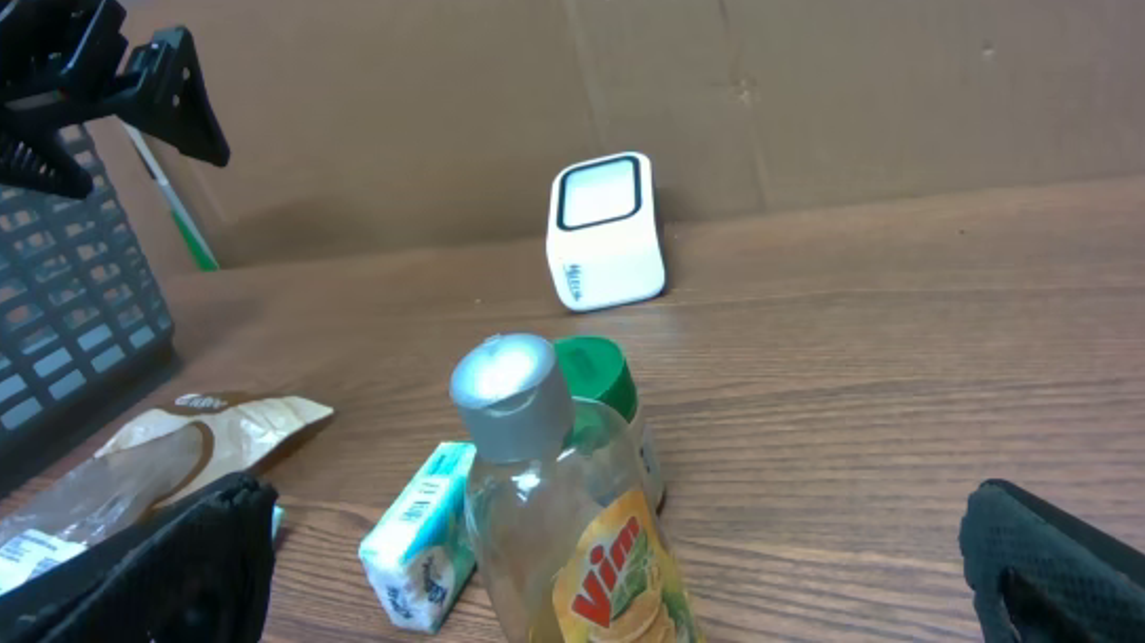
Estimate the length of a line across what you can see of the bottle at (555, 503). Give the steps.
Physical size ≈ 5.3 cm
Edge pixels: (471, 533), (642, 473)
Size in the image = √((642 - 471)² + (533 - 473)²) = 181 px
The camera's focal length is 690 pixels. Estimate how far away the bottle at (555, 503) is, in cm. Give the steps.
Distance = focal length · physical size / size in the image = 690 · 5.3 / 181 = 20.2 cm
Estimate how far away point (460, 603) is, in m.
0.32
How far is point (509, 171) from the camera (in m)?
0.72
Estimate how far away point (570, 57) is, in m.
0.63
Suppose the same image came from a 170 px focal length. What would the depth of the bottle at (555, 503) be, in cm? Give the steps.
Distance = focal length · physical size / size in the image = 170 · 5.3 / 181 = 5.0 cm
